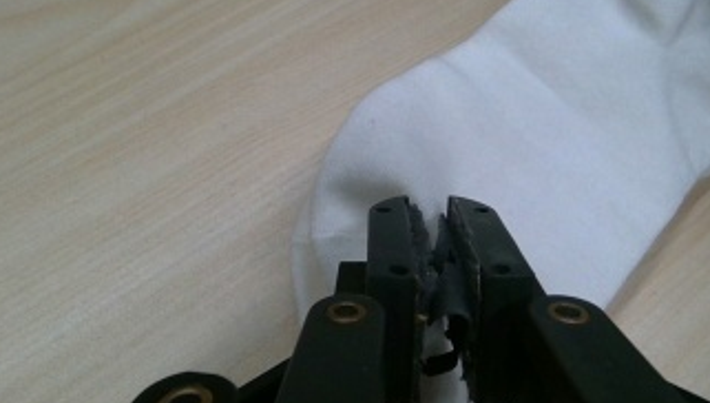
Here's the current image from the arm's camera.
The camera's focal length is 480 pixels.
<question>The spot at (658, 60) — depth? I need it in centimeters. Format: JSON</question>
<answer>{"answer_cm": 14.4}</answer>
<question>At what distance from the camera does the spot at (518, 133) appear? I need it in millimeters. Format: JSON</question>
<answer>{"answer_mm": 127}</answer>
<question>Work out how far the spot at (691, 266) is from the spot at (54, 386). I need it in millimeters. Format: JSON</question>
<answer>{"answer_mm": 186}</answer>
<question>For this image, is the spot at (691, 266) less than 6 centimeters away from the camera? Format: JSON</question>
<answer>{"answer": false}</answer>
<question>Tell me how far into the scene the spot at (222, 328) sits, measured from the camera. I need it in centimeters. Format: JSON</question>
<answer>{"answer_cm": 13.0}</answer>
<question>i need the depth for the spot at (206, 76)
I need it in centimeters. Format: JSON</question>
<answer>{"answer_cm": 16.9}</answer>
